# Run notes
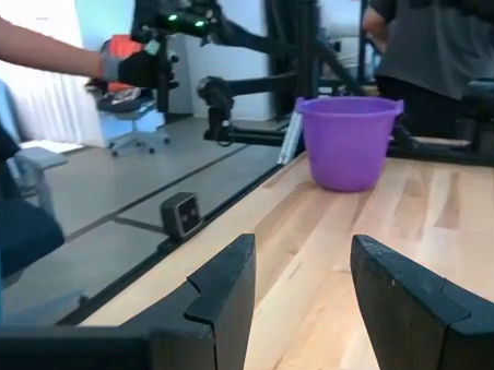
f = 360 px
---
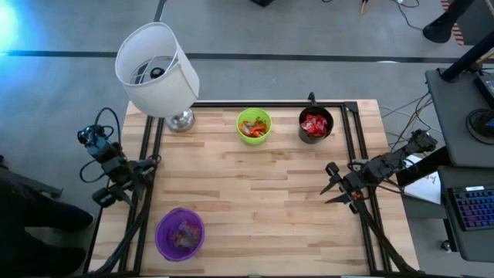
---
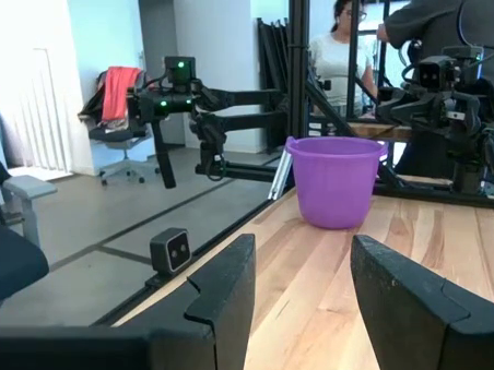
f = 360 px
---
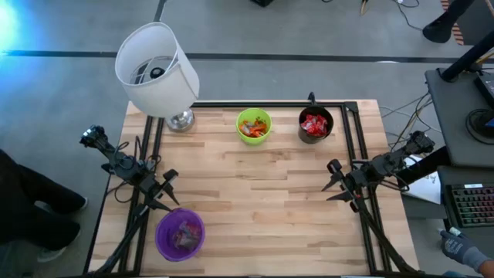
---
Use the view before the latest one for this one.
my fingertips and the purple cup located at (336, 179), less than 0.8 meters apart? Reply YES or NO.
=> YES.
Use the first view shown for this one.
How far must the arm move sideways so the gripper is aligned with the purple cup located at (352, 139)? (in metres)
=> Right 0.094 meters.
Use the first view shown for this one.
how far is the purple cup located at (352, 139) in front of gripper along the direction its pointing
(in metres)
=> 0.419 meters.
